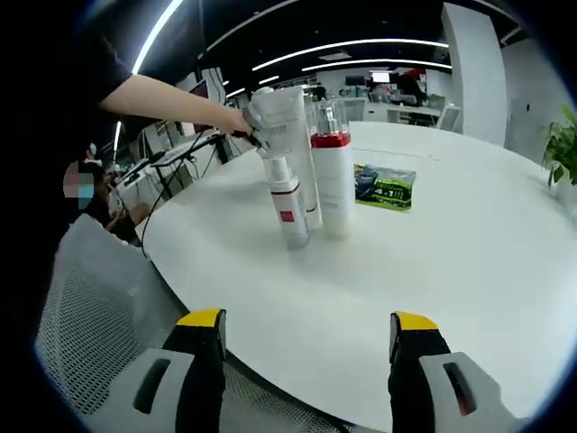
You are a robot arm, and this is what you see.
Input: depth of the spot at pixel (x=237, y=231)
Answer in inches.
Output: 11.9
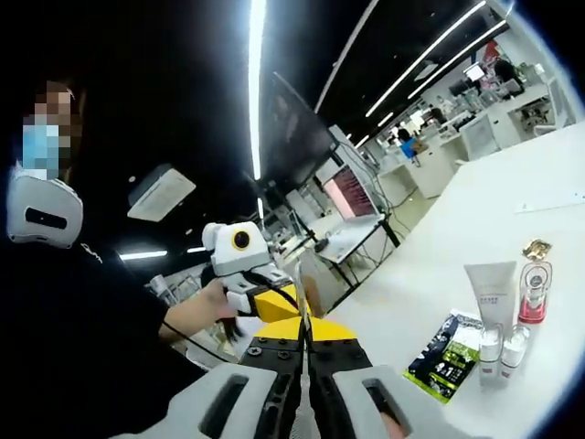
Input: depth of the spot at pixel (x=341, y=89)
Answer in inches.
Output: 126.1
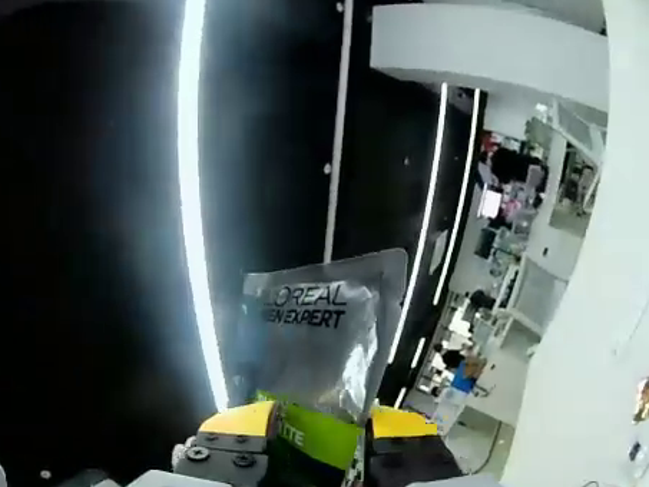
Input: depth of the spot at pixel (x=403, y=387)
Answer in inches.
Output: 228.7
